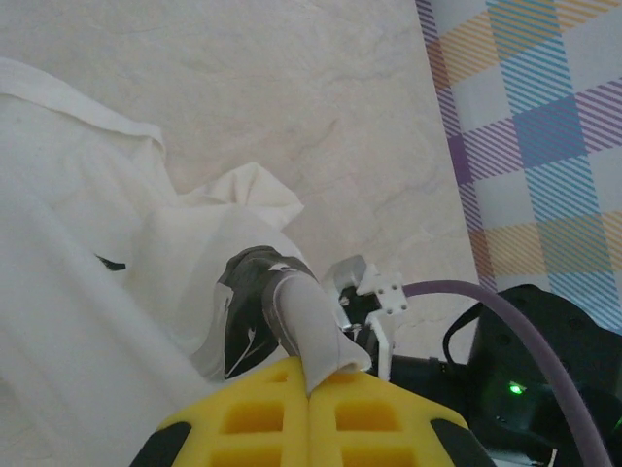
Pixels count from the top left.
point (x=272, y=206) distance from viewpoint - 0.389 m
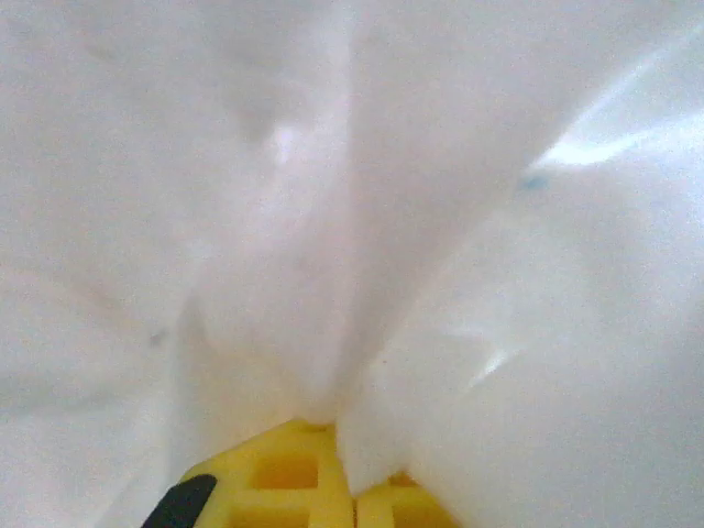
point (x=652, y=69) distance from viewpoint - 0.076 m
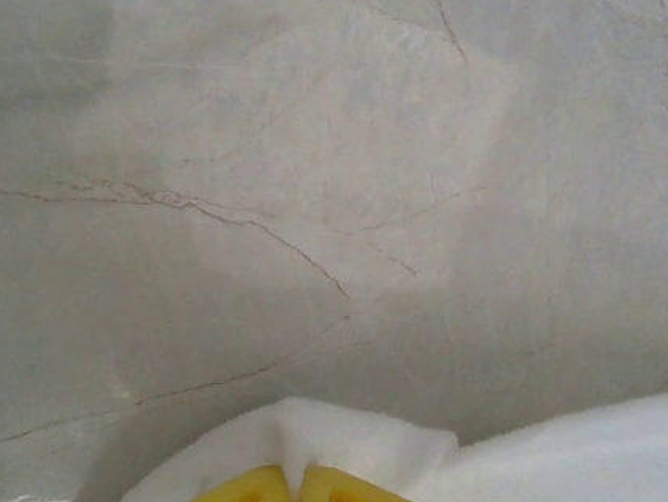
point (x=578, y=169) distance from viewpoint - 0.154 m
